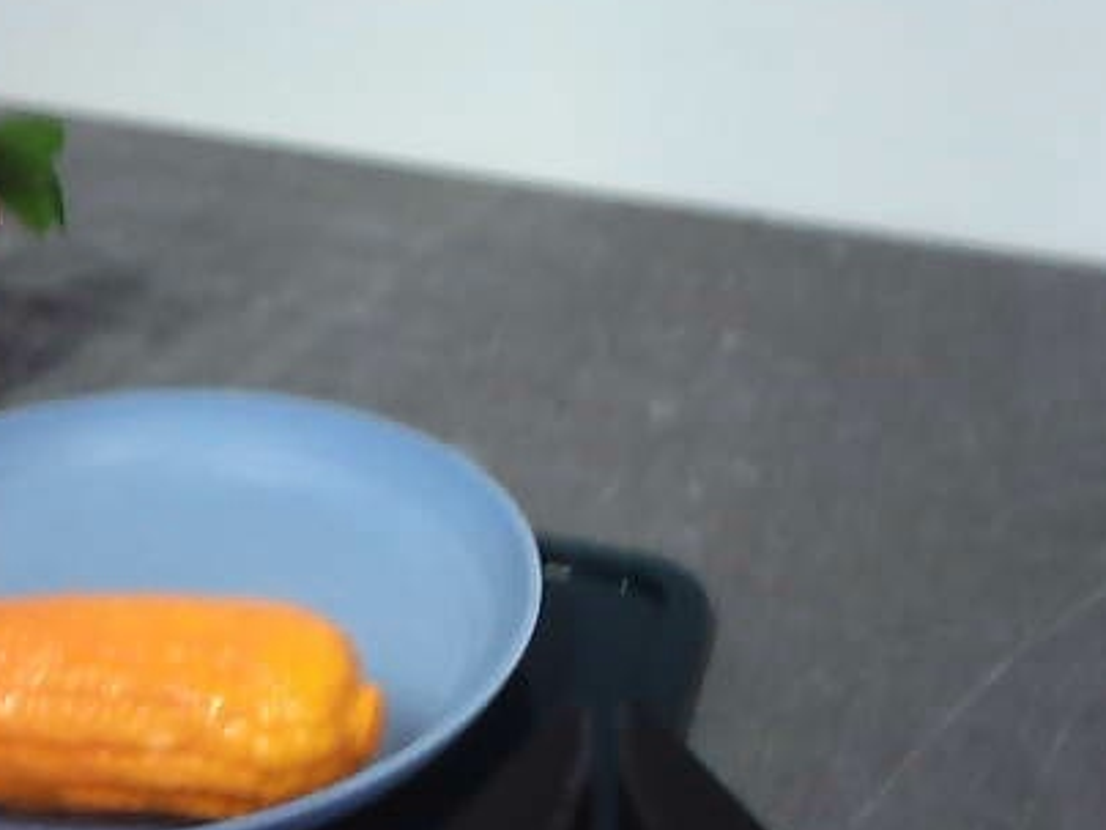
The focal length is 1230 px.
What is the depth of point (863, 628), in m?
0.376
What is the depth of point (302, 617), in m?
0.277
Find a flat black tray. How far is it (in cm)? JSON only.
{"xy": [631, 623], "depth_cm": 36.5}
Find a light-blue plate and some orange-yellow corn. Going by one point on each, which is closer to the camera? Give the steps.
Light-blue plate: pixel (250, 499), depth: about 39.6 cm
Orange-yellow corn: pixel (50, 705), depth: about 25.4 cm
Comparison: 25.4 < 39.6
Closer: orange-yellow corn
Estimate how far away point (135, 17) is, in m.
0.770
